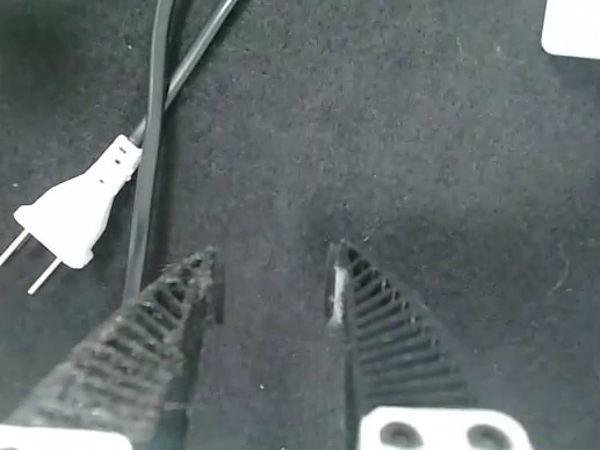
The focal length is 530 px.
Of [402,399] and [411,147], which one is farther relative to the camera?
[411,147]

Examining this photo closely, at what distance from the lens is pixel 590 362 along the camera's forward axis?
0.524 feet

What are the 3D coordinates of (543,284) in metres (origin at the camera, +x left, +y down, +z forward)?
(-0.070, 0.017, 0.157)

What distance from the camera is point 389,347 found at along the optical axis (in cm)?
9.8

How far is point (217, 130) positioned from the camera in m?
0.153

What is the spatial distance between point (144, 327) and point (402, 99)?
0.096m

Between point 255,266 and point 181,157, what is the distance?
39 mm

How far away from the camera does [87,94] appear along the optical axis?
0.502ft

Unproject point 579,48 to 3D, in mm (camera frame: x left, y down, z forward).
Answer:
(-75, -48, 144)

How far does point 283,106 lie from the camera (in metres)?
0.152

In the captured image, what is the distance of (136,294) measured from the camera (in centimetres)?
15.9

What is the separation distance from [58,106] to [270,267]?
0.263 feet

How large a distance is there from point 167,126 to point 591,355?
140mm

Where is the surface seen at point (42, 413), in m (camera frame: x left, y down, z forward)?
(0.039, 0.029, 0.080)

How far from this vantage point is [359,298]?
112mm

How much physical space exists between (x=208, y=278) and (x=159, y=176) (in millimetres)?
52

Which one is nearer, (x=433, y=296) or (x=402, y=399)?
(x=402, y=399)

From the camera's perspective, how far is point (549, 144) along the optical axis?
0.500 ft

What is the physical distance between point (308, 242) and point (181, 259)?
0.039 m

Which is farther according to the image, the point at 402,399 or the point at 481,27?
the point at 481,27

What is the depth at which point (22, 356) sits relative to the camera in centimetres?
16.3
